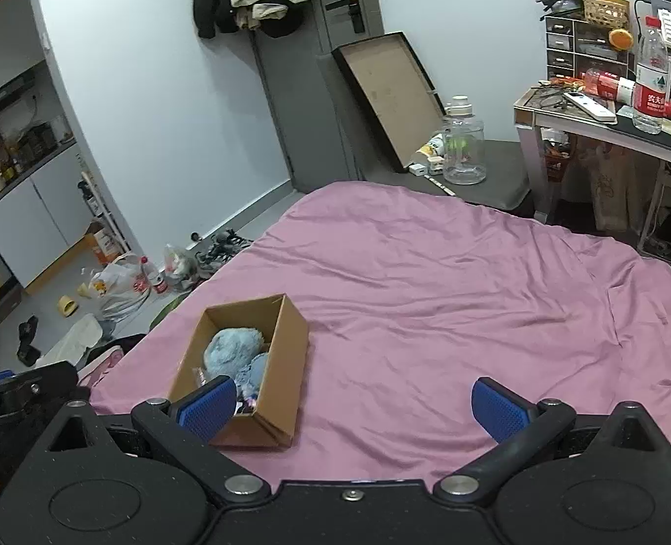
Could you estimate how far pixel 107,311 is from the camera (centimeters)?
~147.7 centimeters.
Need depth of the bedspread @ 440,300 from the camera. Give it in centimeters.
~56.6 centimeters.
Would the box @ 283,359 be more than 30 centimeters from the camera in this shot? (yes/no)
Yes.
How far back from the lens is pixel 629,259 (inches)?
~19.6 inches.
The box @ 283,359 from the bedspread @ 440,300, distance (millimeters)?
~265 millimeters.
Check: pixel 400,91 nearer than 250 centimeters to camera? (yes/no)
Yes.
